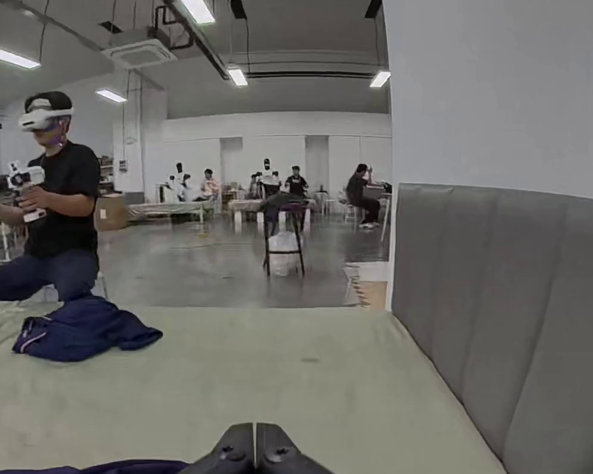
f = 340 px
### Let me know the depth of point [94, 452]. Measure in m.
0.37 m.

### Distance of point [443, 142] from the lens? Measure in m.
0.86 m.

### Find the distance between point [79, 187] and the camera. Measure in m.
1.23 m.

